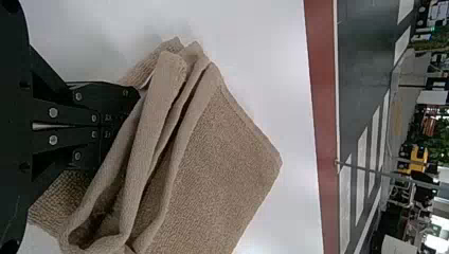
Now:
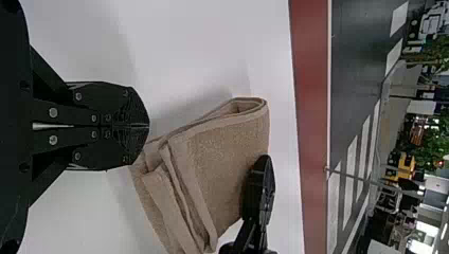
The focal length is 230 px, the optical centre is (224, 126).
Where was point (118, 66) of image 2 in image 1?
out of view
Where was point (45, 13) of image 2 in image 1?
out of view
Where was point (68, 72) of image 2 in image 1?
out of view
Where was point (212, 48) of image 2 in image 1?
out of view
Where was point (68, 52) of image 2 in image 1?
out of view
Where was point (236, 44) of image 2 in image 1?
out of view
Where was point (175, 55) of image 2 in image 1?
out of view
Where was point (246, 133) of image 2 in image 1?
moved
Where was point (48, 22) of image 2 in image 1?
out of view
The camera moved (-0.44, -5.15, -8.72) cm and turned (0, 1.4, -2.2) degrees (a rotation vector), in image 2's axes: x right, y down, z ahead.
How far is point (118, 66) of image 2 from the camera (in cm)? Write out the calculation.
Same point in image 1: out of view, so can't triangulate
Depth by eye ≈ 22.3 cm
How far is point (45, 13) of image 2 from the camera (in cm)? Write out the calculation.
Same point in image 1: out of view, so can't triangulate
Depth by eye ≈ 17.6 cm
